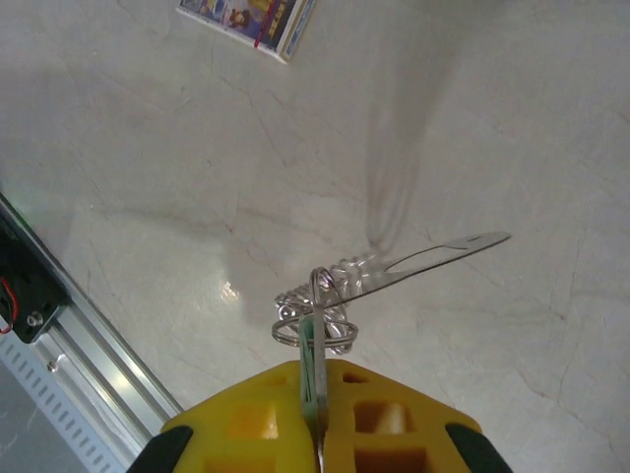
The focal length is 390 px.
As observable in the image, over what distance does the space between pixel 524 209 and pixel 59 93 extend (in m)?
0.379

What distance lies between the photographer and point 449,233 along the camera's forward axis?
0.845ft

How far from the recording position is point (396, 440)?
59 millimetres

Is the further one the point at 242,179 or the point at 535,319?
the point at 242,179

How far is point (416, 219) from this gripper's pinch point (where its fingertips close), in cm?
19.0

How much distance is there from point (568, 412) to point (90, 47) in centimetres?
44.9

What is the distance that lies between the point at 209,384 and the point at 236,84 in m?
0.244

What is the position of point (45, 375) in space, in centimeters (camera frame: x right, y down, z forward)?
(-26.1, 13.6, 37.8)

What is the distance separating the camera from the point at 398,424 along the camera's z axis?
7.0 cm

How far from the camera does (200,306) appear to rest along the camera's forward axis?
319 mm

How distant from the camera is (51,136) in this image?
1.114 ft

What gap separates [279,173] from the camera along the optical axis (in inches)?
11.23

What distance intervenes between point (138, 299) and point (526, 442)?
31.8 centimetres

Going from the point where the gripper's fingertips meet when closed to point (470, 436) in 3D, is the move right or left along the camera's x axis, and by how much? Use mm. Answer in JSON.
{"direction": "right", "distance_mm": 23}

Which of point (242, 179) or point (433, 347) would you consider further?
point (242, 179)

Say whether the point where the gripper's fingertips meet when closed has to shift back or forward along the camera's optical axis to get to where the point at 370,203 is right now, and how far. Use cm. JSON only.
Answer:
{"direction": "forward", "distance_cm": 17.7}

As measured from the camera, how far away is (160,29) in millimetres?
296

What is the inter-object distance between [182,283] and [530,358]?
0.264m

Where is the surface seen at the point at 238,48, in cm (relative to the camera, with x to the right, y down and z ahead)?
(-5.2, -13.8, 28.1)

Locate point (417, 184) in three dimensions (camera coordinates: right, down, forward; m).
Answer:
(0.072, -0.036, 0.259)

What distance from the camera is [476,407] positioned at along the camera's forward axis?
268 mm

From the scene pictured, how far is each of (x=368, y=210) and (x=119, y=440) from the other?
1.048 ft

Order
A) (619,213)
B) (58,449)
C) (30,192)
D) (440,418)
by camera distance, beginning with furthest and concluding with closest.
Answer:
1. (58,449)
2. (30,192)
3. (619,213)
4. (440,418)

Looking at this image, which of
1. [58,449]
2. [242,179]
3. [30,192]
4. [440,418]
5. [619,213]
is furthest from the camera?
[58,449]

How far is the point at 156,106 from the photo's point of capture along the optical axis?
30.6 cm

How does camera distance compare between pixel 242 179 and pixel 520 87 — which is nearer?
pixel 520 87

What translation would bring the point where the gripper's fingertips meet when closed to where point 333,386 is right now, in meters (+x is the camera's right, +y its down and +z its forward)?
(0.003, -0.006, -0.017)
